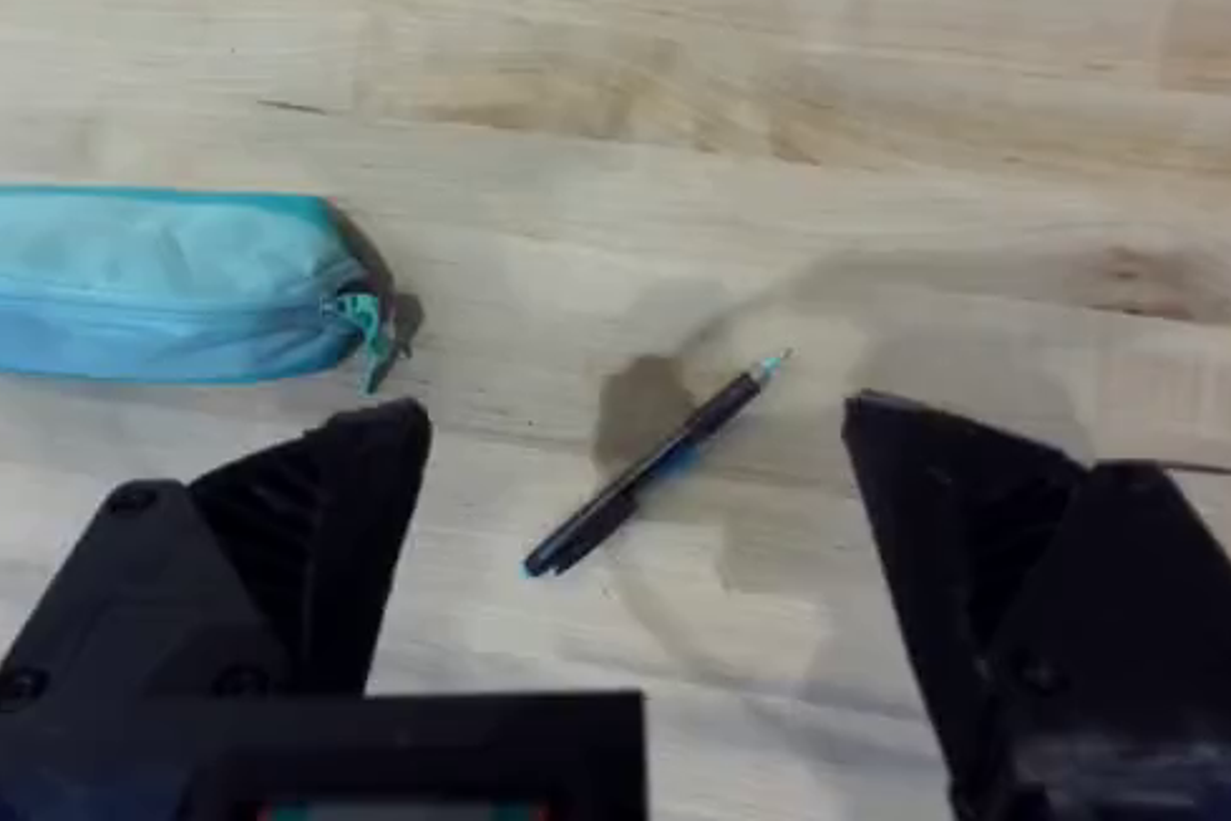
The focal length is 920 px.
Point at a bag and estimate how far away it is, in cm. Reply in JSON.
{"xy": [106, 283], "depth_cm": 33.3}
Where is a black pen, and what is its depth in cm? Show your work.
Pixel: (600, 517)
Endpoints: (532, 575), (786, 357)
Size in the image = √((786 - 532)² + (575 - 357)²) = 335 px
Actual size ≈ 14.3 cm
Depth = focal length × actual size / size in the image = 920 × 14.3 / 335 = 39.3 cm
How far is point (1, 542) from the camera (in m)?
0.436
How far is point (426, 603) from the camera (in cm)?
41.0
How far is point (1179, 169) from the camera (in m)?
0.370
